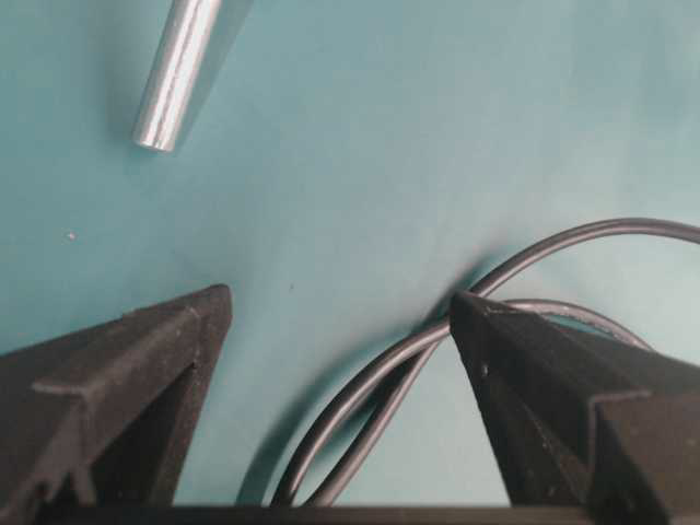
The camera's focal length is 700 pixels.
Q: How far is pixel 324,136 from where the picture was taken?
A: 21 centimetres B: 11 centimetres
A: A
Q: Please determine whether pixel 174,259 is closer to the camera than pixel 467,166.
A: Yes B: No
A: A
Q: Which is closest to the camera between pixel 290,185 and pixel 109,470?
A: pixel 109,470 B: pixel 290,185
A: A
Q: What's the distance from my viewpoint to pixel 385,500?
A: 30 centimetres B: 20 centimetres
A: B
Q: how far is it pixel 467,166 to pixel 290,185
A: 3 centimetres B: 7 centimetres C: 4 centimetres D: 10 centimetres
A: B
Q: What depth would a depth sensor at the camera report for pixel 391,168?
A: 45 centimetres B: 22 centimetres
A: B
